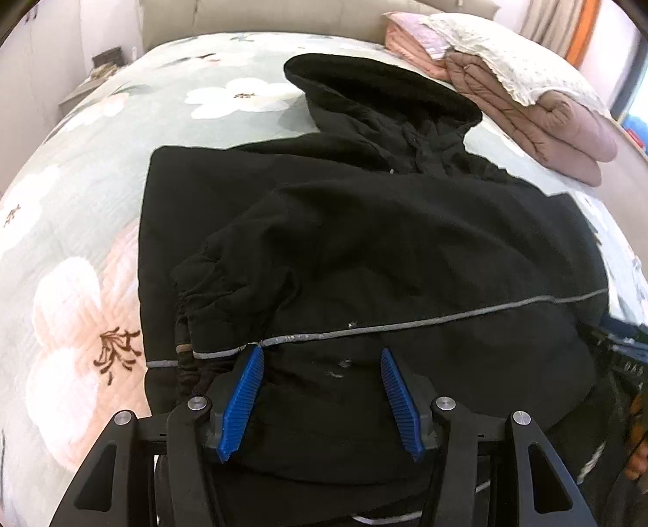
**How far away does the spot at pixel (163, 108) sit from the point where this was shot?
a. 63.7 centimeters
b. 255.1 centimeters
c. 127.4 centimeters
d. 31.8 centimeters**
d.

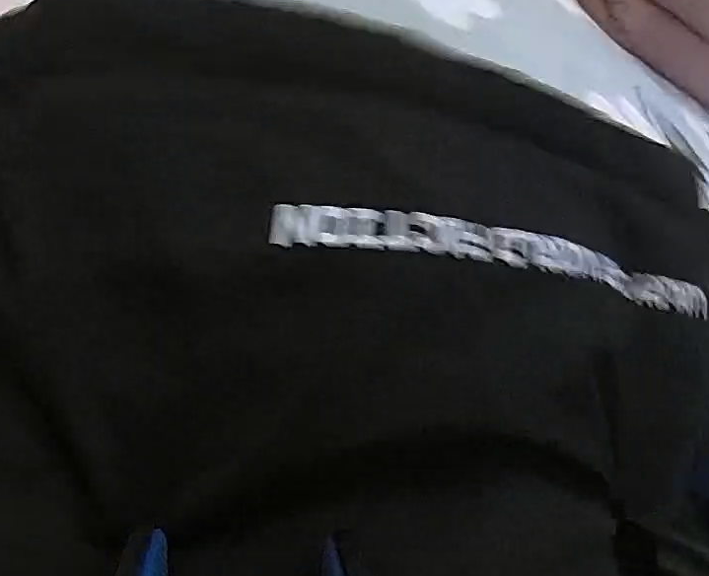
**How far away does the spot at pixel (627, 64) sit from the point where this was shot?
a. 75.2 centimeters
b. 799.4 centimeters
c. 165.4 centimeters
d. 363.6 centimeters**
a.

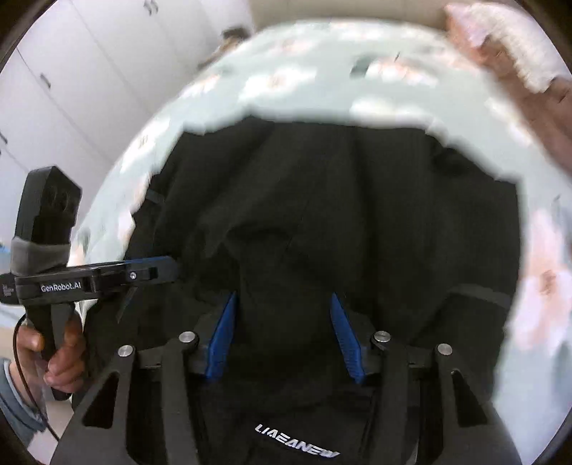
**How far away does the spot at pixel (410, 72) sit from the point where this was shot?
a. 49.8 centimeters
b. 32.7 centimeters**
b.

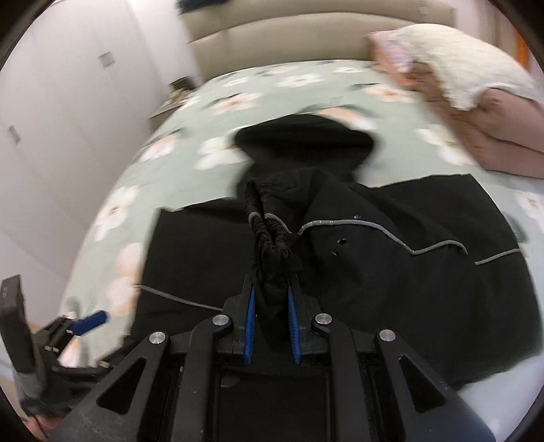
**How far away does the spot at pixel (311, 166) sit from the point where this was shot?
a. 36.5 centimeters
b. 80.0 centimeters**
a.

